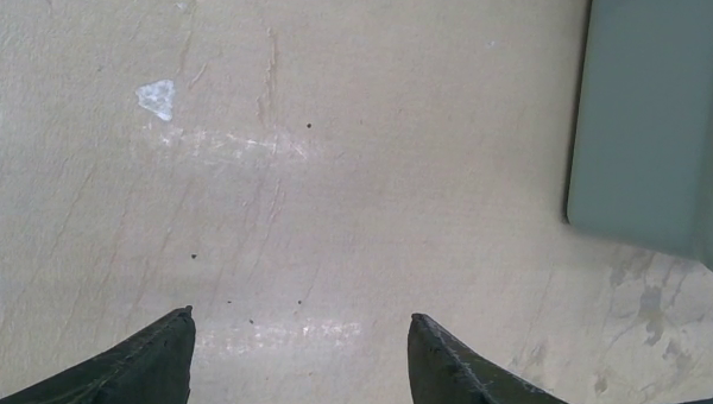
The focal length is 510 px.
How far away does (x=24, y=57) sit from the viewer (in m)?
0.20

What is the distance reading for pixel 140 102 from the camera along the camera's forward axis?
0.714 feet

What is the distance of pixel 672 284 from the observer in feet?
1.32

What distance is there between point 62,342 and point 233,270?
0.261ft

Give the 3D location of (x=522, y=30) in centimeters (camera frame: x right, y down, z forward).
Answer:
(9.8, -10.1, 31.5)

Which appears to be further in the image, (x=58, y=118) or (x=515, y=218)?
(x=515, y=218)

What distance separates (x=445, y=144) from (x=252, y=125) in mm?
112

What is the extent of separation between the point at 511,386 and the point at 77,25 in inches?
8.25

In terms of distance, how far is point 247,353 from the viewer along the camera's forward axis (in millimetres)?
246

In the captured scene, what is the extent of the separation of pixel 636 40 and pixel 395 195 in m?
0.16

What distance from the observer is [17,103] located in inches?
7.73

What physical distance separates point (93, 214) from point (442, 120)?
18.6 cm

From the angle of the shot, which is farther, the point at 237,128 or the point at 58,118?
the point at 237,128

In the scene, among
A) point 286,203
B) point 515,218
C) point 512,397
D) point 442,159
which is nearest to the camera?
point 512,397

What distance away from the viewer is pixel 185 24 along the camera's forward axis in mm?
225

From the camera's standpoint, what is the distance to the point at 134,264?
22.0cm

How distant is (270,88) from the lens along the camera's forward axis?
0.24 m

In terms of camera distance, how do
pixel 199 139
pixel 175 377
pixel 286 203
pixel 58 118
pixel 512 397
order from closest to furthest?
pixel 512 397, pixel 175 377, pixel 58 118, pixel 199 139, pixel 286 203

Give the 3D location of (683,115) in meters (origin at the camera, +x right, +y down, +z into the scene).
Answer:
(0.162, -0.042, 0.263)

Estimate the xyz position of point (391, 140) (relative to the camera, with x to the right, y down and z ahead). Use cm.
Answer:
(1.8, -3.2, 27.7)

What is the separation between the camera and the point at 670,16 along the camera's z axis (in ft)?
0.91

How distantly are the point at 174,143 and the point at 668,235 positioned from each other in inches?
9.70
